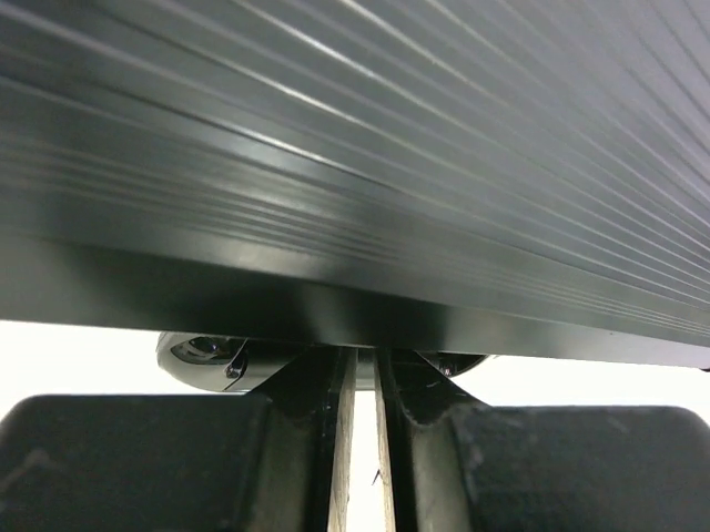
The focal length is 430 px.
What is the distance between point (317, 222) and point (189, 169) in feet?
0.084

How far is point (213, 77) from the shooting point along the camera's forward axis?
0.069 meters

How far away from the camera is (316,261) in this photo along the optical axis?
0.088 m

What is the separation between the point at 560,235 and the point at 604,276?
0.029 meters

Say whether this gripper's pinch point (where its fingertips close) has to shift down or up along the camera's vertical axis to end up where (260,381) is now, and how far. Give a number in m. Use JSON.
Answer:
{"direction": "down", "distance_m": 0.019}

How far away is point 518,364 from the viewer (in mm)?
256

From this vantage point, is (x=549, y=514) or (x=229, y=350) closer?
(x=549, y=514)

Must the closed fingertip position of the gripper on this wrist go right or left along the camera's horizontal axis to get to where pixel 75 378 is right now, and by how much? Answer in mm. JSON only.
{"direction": "left", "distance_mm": 87}

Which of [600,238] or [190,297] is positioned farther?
[600,238]

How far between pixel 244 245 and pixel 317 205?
1.6 cm

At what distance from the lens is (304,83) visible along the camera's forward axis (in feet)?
0.248

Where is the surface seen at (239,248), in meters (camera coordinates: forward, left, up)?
(0.079, 0.022, 0.003)

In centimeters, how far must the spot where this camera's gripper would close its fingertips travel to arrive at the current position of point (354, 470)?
10.1

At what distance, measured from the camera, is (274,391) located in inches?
3.13

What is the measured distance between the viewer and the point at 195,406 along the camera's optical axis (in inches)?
1.34

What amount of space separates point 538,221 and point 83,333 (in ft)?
0.441

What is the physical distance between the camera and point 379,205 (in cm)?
9.1

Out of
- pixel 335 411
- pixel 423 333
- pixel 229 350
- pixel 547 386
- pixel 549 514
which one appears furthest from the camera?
pixel 547 386

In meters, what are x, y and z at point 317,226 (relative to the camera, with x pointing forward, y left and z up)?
(0.086, 0.008, 0.008)

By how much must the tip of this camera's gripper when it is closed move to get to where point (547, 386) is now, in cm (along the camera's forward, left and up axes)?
(13.5, -12.2, -6.0)

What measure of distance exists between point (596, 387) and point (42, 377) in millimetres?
335

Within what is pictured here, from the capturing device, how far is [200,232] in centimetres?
7.5

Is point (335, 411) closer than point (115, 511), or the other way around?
point (115, 511)

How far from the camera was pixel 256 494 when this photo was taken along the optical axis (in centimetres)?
3.7

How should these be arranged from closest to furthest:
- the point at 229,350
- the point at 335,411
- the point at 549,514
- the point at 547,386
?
the point at 549,514
the point at 335,411
the point at 229,350
the point at 547,386

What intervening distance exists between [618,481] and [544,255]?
0.100 metres

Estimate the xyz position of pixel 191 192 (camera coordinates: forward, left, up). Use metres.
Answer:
(0.073, 0.029, 0.013)
